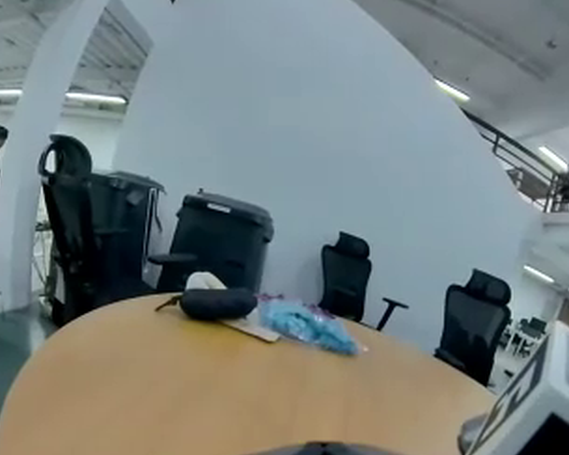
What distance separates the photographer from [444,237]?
2.259 metres

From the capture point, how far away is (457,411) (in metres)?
0.415

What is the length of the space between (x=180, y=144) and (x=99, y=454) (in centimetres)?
243.0

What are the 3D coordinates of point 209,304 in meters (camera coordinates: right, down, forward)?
(-0.159, 0.156, 0.570)

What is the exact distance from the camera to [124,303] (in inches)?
22.17

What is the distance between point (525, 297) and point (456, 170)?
4.480 metres

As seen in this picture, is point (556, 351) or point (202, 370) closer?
point (556, 351)

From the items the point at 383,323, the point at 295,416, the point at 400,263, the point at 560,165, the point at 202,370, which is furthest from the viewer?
the point at 560,165

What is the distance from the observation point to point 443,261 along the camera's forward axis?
7.383 ft

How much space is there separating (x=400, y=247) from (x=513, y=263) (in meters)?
1.274

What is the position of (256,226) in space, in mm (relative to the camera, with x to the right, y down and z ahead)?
(-163, -7, 1672)

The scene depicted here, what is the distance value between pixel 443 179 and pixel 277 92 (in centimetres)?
156.5

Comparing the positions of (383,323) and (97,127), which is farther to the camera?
(97,127)

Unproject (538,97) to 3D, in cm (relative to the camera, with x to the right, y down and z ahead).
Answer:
(392.0, -240.7, 354.0)

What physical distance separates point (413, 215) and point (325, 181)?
0.791 metres

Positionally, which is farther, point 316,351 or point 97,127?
point 97,127

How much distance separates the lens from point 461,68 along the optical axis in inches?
165.21

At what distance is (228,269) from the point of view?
164.0 cm

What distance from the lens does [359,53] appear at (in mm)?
2326

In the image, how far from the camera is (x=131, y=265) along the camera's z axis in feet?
5.911

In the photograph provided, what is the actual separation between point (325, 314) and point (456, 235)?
2.085 meters

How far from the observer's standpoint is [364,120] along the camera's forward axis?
7.554 ft

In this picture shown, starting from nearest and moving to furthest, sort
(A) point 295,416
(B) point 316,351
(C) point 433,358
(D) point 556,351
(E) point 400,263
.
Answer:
(D) point 556,351 → (A) point 295,416 → (B) point 316,351 → (C) point 433,358 → (E) point 400,263
